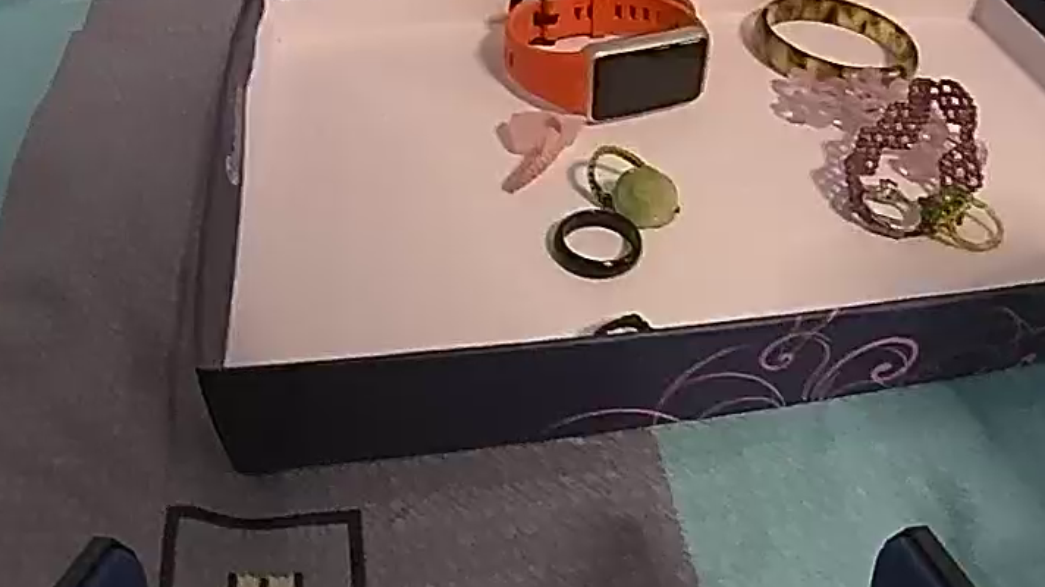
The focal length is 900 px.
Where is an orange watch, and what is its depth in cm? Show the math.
Position in the image: (642, 59)
Edges: (504, 52), (706, 52)
Span in pixels = 706 - 504 = 202 px
Actual span ~ 6.2 cm
Distance = focal length * actual span / span in pixels = 900 * 6.2 / 202 = 27.6 cm
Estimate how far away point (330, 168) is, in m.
0.248
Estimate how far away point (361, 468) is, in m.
0.180
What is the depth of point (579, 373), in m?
0.171
